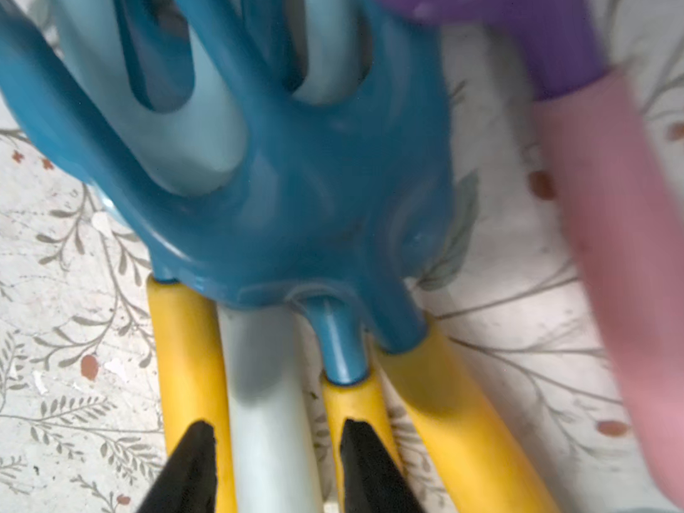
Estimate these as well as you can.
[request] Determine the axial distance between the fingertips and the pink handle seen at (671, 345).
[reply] Estimated 0.010 m.
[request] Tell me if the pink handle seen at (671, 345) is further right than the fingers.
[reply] Yes
